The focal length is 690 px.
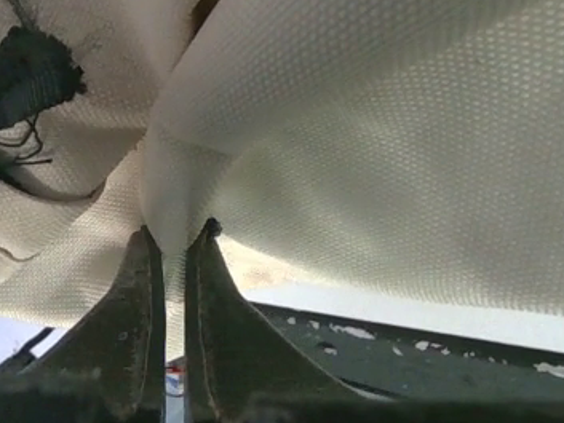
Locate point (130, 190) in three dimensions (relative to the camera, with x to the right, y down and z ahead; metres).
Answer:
(-0.035, -0.005, 0.157)

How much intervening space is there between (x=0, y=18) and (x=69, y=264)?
0.061m

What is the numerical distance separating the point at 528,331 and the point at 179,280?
0.135 metres

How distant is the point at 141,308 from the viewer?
0.097 metres

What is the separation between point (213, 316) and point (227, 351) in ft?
0.042

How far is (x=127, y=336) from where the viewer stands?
0.087 meters

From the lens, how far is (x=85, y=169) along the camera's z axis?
159mm

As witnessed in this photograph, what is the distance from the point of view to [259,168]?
146mm

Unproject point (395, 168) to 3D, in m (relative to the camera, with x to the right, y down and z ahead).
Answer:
(0.021, -0.009, 0.137)

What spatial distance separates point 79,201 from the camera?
16.0 centimetres

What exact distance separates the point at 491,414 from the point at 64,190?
14.2cm

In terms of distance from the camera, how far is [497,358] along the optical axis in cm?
24.0

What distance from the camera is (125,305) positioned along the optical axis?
97 mm

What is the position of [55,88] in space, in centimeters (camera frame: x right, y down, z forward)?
(-5.1, -2.7, 14.8)

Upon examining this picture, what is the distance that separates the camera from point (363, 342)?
0.977 ft

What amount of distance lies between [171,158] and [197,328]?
48mm

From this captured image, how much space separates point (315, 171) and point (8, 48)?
72 mm

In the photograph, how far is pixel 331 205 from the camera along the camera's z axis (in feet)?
0.490
